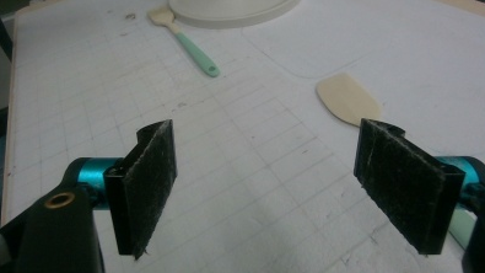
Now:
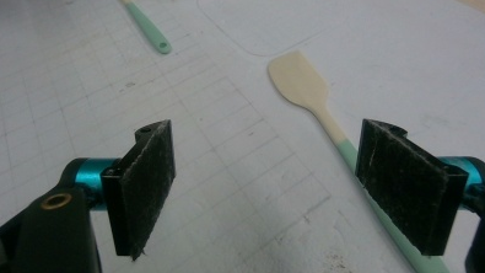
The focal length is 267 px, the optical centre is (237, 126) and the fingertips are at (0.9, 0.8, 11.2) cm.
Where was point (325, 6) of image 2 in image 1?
[369, 31]
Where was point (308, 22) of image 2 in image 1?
[353, 46]
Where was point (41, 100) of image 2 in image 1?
[99, 118]
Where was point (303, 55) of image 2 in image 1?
[351, 77]
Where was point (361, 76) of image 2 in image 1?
[414, 96]
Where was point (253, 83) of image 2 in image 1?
[303, 103]
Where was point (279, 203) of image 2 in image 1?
[341, 221]
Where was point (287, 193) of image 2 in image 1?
[349, 212]
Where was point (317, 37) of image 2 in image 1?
[363, 60]
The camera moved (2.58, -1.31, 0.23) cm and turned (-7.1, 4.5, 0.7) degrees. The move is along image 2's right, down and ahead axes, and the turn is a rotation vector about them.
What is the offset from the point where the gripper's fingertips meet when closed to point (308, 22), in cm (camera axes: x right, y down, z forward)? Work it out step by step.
In image 1: (353, 46)
Lens distortion: small
Without the rotation = (353, 46) rotated by (7.1, -4.5, -0.7) degrees = (332, 10)
Shift in x = 332 - 308 = 24 px
Pixels from centre = 332 - 237 = 95 px
Depth = (focal length · move right - pixels from centre · move ahead) / shift = (267 · 2.58 - 95 · 0.23) / 24 = (688.86 - 21.85) / 24 = 667.01 / 24 = 27.8 cm
Right of the camera = (x - centre x) · depth / focal length = (308 - 237) · 27.8 / 267 = 7.4 cm
Down from the camera = (y - centre y) · depth / focal length = (22 - 126) · 27.8 / 267 = -10.8 cm
Offset = (right, down, depth) - fingertips = (7.4, -10.8, 27.8) - (0.9, 0.8, 11.2) = (6.5, -11.6, 16.6) cm
If I closed now, would that point be between the fingertips? no
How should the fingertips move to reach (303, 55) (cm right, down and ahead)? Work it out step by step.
In image 1: (351, 77)
Lens distortion: small
Without the rotation = (351, 77) rotated by (7.1, -4.5, -0.7) degrees = (329, 43)
Shift in x = 329 - 303 = 26 px
Pixels from centre = 329 - 237 = 92 px
Depth = (focal length · move right - pixels from centre · move ahead) / shift = (267 · 2.58 - 92 · 0.23) / 26 = (688.86 - 21.16) / 26 = 667.7 / 26 = 25.7 cm
Right of the camera = (x - centre x) · depth / focal length = (303 - 237) · 25.7 / 267 = 6.4 cm
Down from the camera = (y - centre y) · depth / focal length = (55 - 126) · 25.7 / 267 = -6.8 cm
Offset = (right, down, depth) - fingertips = (6.4, -6.8, 25.7) - (0.9, 0.8, 11.2) = (5.5, -7.6, 14.5) cm
If I closed now, would that point be between the fingertips? no
